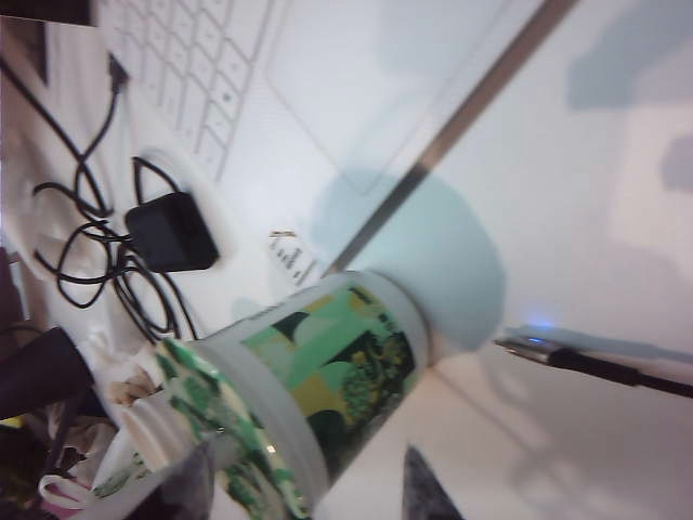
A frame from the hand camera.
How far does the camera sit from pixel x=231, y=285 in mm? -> The camera depth at pixel x=231, y=285 is 355mm.
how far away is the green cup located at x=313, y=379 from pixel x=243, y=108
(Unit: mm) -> The Euclidean distance from pixel x=243, y=108 to the green cup located at x=313, y=379 measures 135mm.
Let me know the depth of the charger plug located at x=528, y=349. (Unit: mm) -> The depth of the charger plug located at x=528, y=349 is 179mm.
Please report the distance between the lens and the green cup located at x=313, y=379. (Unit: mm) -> The green cup located at x=313, y=379 has a depth from the camera of 174mm.
